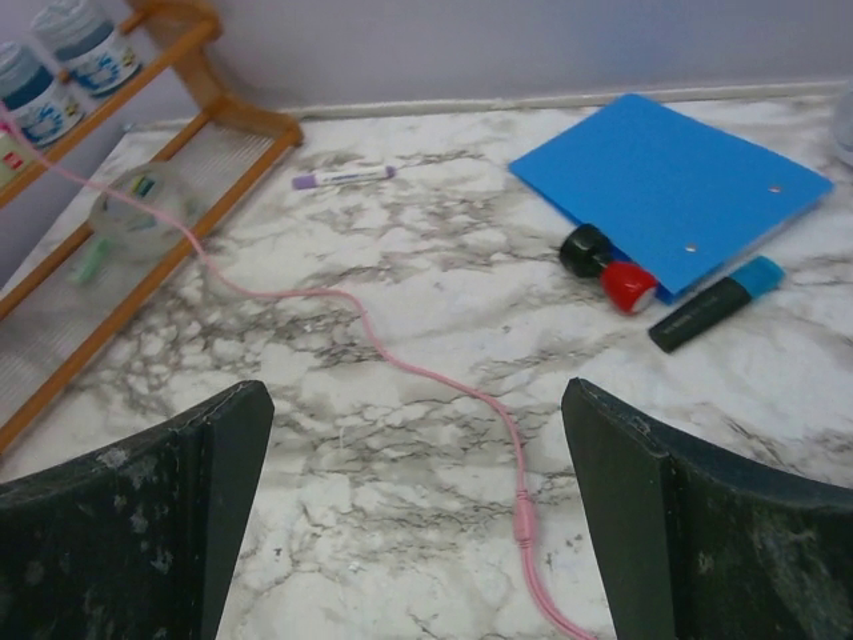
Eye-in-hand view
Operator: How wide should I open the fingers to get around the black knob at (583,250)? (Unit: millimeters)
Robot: About 38 millimeters, judging by the image.
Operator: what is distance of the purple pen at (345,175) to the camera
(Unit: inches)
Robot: 23.0 inches, roughly.
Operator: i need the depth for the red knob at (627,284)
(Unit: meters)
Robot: Approximately 0.392 meters.
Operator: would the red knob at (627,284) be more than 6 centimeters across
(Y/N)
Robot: N
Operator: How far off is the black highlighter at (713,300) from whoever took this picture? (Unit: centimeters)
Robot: Depth: 38.3 centimeters.
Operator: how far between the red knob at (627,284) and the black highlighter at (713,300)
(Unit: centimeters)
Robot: It's about 6.3 centimeters.
